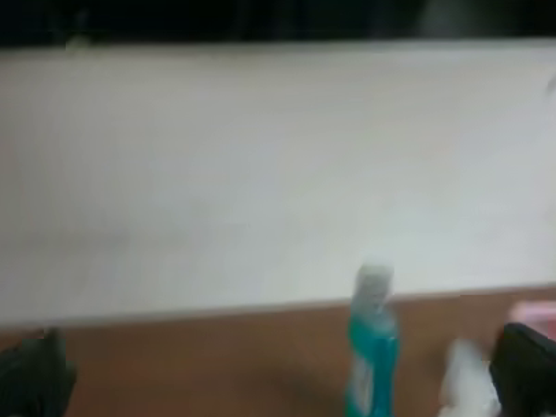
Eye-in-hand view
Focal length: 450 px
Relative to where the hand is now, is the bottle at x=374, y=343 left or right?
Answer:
right
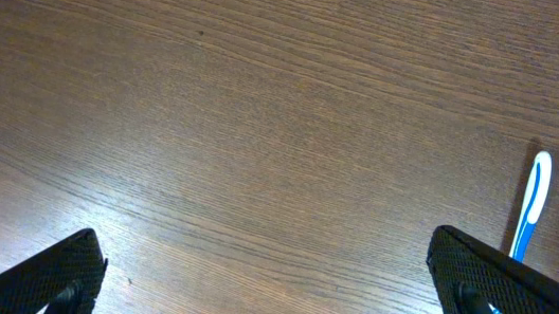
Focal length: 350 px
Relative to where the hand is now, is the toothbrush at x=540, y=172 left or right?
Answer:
right
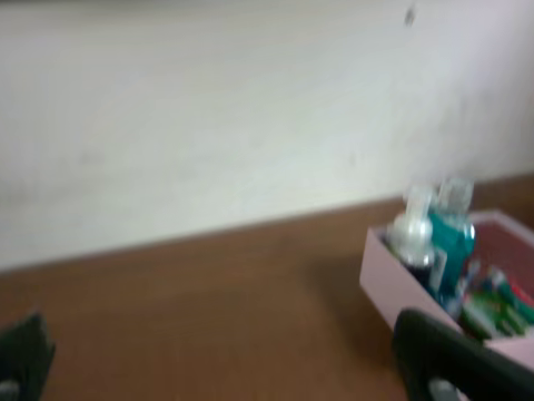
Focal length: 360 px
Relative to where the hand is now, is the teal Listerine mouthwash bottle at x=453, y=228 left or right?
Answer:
right
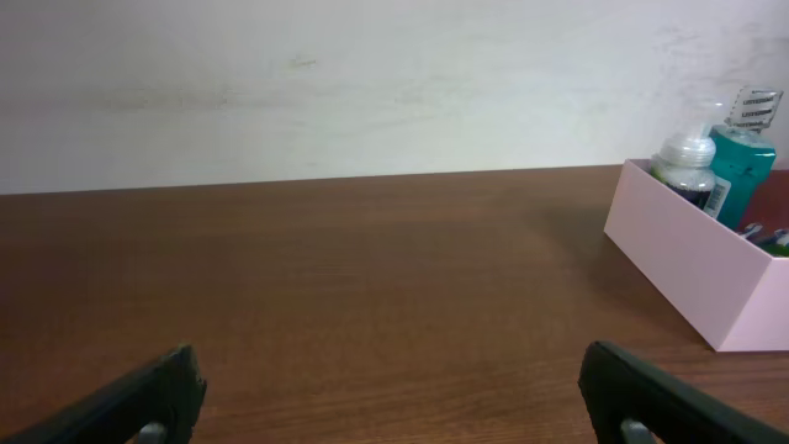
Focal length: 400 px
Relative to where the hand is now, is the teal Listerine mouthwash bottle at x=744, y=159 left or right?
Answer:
right
